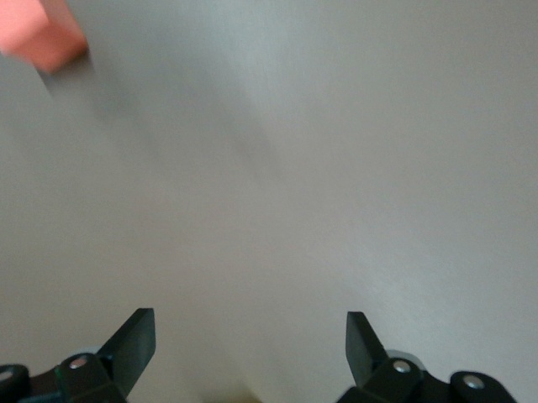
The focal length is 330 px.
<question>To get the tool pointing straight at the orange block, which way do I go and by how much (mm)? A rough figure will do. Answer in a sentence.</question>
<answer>Centering the claw on the orange block means moving it 215 mm left and 216 mm up.</answer>
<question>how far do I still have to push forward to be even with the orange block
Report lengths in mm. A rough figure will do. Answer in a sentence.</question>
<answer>Measured along the approach axis, the fingertips are short of the orange block by 172 mm.</answer>
